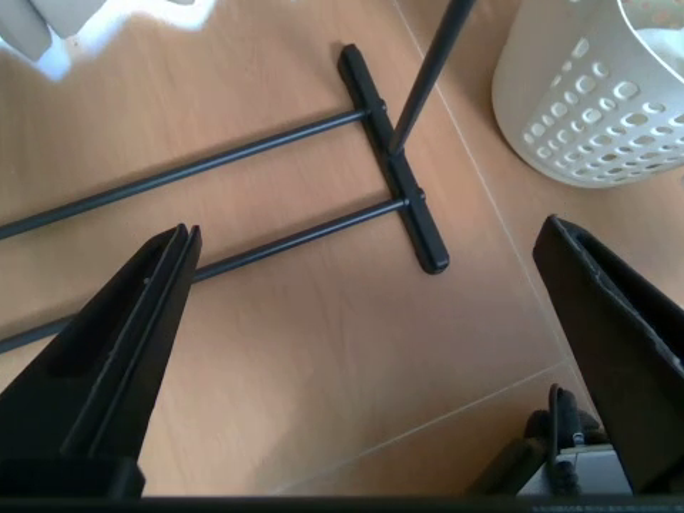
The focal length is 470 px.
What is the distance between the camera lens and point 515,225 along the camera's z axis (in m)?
0.768

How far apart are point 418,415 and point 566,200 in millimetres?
432

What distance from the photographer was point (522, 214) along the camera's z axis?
773 mm

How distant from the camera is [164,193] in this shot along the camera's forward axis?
729mm

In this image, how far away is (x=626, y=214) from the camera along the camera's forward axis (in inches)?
31.06

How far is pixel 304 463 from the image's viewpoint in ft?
2.176

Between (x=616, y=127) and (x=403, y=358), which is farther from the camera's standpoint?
(x=403, y=358)

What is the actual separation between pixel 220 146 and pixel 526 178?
20.11 inches

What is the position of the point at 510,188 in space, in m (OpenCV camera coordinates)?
(0.280, -0.113, 0.781)

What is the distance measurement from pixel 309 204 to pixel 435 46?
0.332m

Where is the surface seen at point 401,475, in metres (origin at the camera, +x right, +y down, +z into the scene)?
(0.085, 0.316, 0.671)

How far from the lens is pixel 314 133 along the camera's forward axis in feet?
2.471

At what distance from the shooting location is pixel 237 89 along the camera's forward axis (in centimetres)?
77.8

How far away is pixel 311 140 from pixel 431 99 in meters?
0.221

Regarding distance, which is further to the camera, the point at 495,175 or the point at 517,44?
the point at 495,175

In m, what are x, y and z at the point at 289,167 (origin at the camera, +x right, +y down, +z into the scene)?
(-0.085, -0.145, 0.756)

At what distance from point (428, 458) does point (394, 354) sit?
15.7 cm

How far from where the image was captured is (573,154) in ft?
2.240

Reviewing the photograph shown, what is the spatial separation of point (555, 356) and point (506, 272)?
0.148 m

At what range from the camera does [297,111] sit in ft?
2.553
